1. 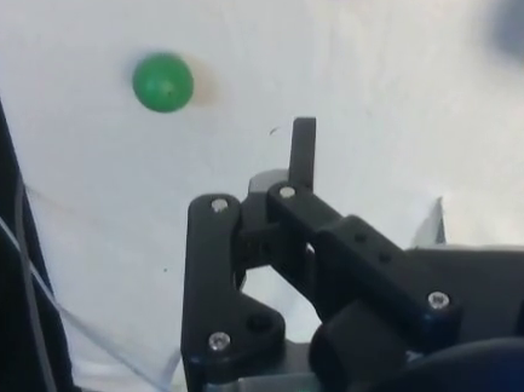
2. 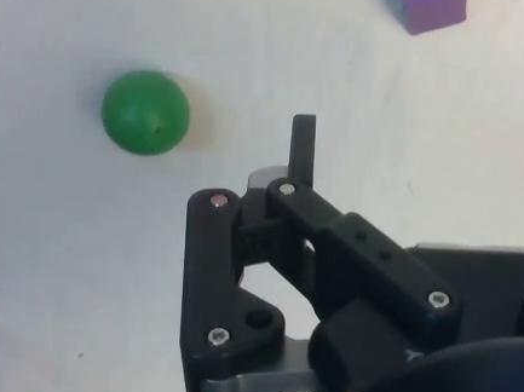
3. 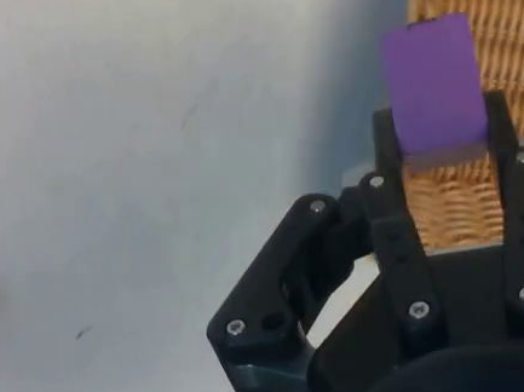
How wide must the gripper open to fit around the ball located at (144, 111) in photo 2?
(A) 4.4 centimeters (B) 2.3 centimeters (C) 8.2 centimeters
(A)
